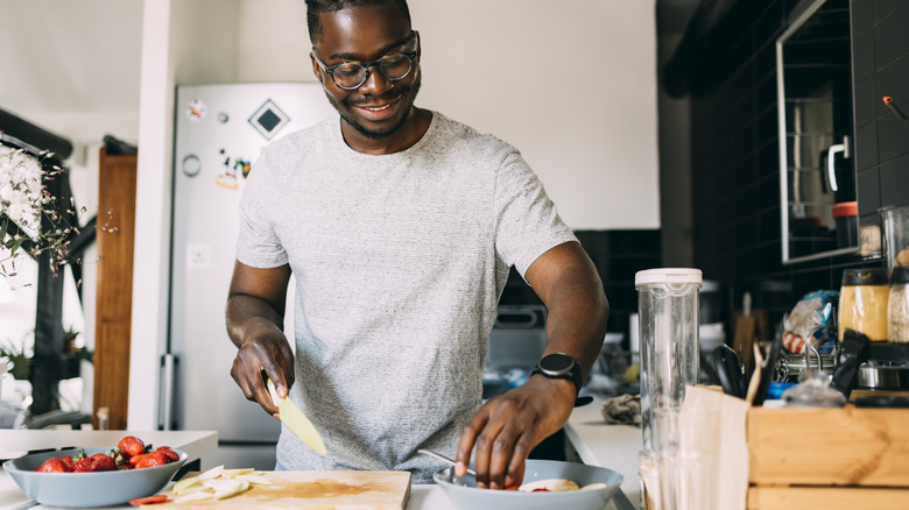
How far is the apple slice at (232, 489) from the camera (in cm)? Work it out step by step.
Edges: (215, 491), (249, 484)
Physical size ≈ 4.3 cm
Apparent size = sqrt((249 - 215)^2 + (491 - 484)^2) = 35 px
Focal length ≈ 760 px
Depth = focal length * physical size / apparent size = 760 * 4.3 / 35 = 93.4 cm
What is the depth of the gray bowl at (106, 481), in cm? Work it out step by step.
Edges: (3, 465), (184, 464)
Physical size ≈ 22.4 cm
Apparent size = sqrt((184 - 3)^2 + (465 - 464)^2) = 181 px
Depth = focal length * physical size / apparent size = 760 * 22.4 / 181 = 94.1 cm
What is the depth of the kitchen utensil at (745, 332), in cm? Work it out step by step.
Edges: (750, 294), (746, 371)
Physical size ≈ 30.0 cm
Apparent size = sqrt((750 - 746)^2 + (371 - 294)^2) = 77 px
Depth = focal length * physical size / apparent size = 760 * 30.0 / 77 = 296.1 cm
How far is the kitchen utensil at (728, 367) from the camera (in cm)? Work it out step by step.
Edges: (722, 344), (738, 397)
Physical size ≈ 6.1 cm
Apparent size = sqrt((738 - 722)^2 + (397 - 344)^2) = 55 px
Depth = focal length * physical size / apparent size = 760 * 6.1 / 55 = 84.3 cm
